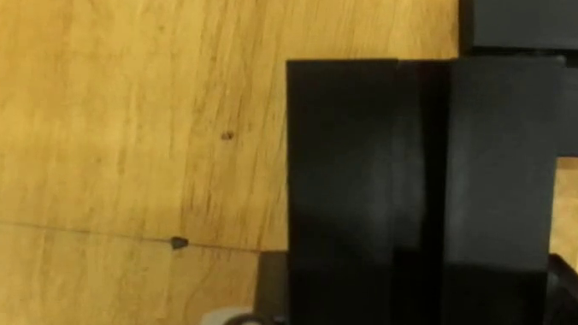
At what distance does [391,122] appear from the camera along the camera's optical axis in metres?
0.144

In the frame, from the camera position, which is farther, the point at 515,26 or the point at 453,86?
the point at 515,26

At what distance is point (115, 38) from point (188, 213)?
6.8cm

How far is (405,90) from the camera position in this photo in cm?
15.0

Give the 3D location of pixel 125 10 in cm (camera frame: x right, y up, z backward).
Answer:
(-5.9, 5.5, -23.1)

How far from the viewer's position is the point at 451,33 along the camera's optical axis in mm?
244

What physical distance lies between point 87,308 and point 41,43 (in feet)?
0.313

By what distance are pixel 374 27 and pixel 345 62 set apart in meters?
0.105

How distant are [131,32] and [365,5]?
88mm

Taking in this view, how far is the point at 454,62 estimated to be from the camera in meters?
0.144

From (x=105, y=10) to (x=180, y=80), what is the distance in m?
0.036

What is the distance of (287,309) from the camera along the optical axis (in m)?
0.130

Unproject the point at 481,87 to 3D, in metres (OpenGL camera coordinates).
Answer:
(0.044, 0.017, -0.145)

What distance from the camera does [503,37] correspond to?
0.224 metres

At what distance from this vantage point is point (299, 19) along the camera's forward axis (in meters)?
0.238

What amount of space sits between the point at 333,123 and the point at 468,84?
3.2 cm

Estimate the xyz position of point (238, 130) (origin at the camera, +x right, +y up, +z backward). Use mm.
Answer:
(-19, 12, -231)

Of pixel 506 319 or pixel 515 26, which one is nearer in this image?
pixel 506 319

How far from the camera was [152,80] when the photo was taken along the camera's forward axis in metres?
0.230

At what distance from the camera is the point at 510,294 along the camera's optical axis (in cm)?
15.0
